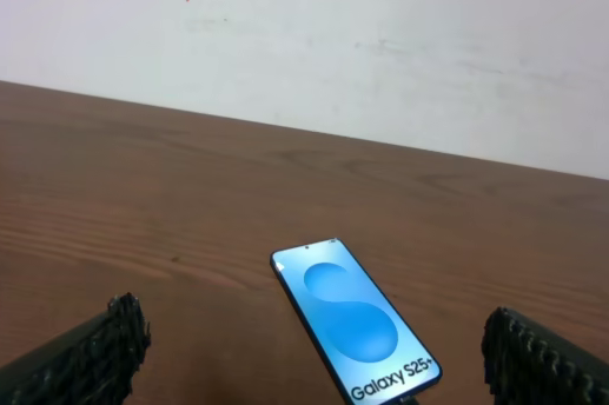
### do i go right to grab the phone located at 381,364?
yes

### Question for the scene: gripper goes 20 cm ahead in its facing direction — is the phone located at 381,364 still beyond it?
no

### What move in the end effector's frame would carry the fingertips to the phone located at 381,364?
4.6 cm right / 15.3 cm down / 11.7 cm forward

